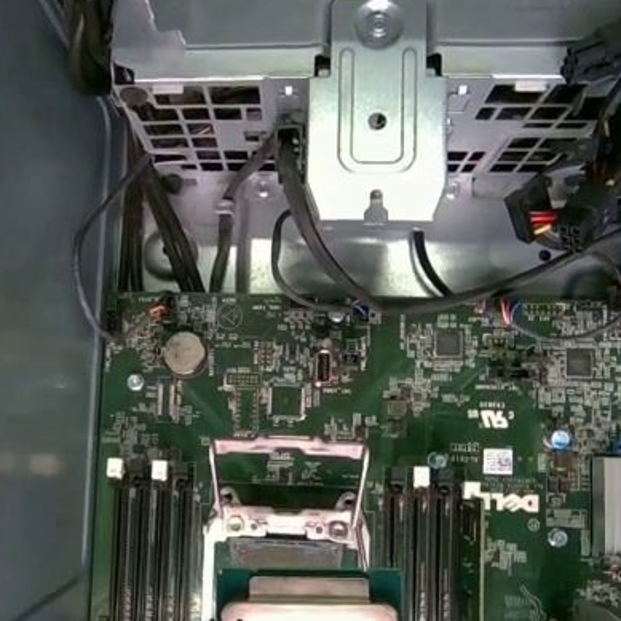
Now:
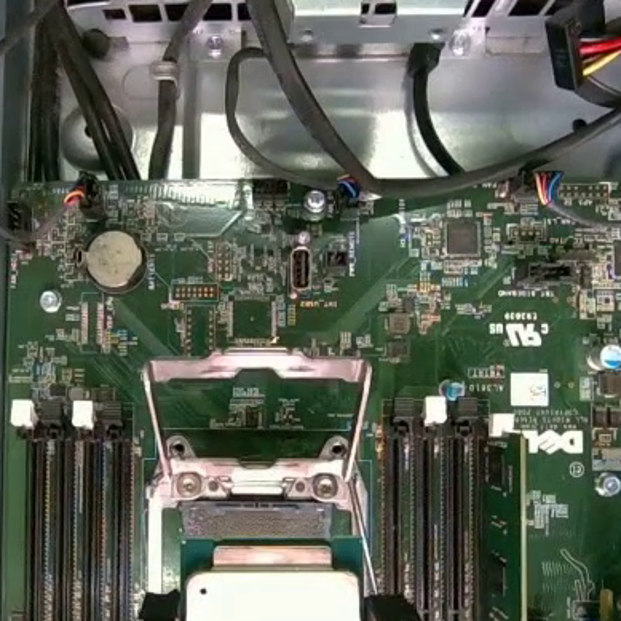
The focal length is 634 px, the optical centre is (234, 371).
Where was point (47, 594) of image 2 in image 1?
[125, 604]
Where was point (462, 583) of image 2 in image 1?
[441, 609]
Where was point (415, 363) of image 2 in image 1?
[410, 438]
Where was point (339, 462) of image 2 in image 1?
[348, 512]
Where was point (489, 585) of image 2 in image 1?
[460, 611]
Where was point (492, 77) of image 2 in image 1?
[477, 215]
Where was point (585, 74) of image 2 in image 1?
[535, 233]
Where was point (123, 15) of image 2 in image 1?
[195, 167]
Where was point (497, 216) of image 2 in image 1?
[475, 327]
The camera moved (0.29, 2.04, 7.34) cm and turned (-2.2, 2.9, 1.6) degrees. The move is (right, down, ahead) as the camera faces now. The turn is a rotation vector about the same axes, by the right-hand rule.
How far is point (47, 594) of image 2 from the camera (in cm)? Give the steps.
Same point in image 1: (125, 604)
Lens distortion: small
Corrected for the turn = (125, 604) rotated by (2.2, -2.9, -1.6) degrees = (100, 582)
Parallax in x = 100 - 47 = 53 px
Pixels from centre = 100 - 234 = -134 px
Depth = (focal length · move right - pixels from centre · move ahead) / parallax = (634 · 0.29 - (-134) · 7.34) / 53 = (183.86 - (-983.56)) / 53 = 1167.42 / 53 = 22.0 cm
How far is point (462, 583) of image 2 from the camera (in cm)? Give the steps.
Same point in image 1: (441, 609)
Lens distortion: small
Corrected for the turn = (441, 609) rotated by (2.2, -2.9, -1.6) degrees = (410, 573)
Parallax in x = 410 - 462 = -52 px
Pixels from centre = 410 - 234 = 176 px
Depth = (focal length · move right - pixels from centre · move ahead) / parallax = (634 · 0.29 - 176 · 7.34) / (-52) = (183.86 - 1291.84) / (-52) = -1107.98 / (-52) = 21.3 cm
